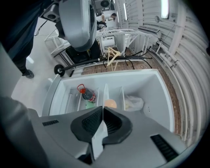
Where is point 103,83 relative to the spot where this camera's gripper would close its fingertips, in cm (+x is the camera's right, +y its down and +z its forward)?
(-0.1, -4.5, 27.5)

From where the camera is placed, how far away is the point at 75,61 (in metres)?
1.091

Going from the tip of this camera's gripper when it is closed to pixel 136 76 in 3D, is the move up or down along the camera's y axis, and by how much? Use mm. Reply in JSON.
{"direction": "up", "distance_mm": 93}

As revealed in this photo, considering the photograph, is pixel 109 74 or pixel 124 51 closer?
pixel 109 74

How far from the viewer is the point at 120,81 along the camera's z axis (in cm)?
34.2

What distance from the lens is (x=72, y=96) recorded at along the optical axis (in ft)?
1.364

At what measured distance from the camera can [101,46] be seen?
3.006ft

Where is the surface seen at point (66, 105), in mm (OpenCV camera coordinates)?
(-361, 217, 373)

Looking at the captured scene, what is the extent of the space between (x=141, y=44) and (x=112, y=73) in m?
1.283

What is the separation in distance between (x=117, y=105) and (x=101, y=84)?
0.371m

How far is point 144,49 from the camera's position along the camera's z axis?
3.046ft

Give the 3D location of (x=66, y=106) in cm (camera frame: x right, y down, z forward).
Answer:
(-35.0, 22.7, 36.8)

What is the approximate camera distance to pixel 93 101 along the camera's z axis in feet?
1.639

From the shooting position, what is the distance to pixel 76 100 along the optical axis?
401 mm

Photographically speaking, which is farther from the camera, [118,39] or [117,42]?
[117,42]

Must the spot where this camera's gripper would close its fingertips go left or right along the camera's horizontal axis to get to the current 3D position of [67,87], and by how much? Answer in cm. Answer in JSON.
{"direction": "left", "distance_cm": 35.9}

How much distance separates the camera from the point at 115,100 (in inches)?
24.08

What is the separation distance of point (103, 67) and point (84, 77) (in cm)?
89.6

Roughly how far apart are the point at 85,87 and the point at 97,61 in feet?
1.541

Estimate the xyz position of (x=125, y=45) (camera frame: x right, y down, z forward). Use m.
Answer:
(0.425, -0.776, 0.837)

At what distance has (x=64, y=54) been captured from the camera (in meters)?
0.895

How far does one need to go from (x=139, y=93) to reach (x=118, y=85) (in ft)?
0.927

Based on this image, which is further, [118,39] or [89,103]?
[118,39]

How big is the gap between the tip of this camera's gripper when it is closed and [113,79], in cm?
24.2

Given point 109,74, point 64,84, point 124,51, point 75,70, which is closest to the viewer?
point 109,74

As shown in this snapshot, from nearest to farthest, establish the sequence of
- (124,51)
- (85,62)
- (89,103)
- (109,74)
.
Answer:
1. (109,74)
2. (89,103)
3. (85,62)
4. (124,51)

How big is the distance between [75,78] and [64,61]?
1.150 meters
